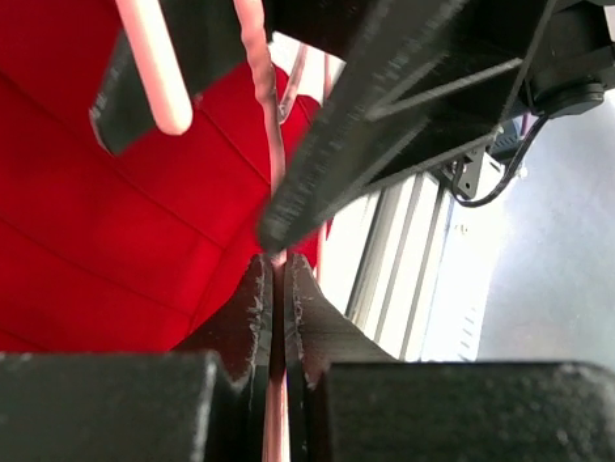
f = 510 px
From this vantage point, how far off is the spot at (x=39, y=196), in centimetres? 23.0 centimetres.
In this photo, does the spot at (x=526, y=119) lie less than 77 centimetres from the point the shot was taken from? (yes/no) Yes.
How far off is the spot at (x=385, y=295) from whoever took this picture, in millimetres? 383 millimetres.
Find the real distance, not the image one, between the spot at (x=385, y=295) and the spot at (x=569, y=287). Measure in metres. 0.290 metres.
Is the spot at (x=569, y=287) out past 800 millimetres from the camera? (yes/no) No.
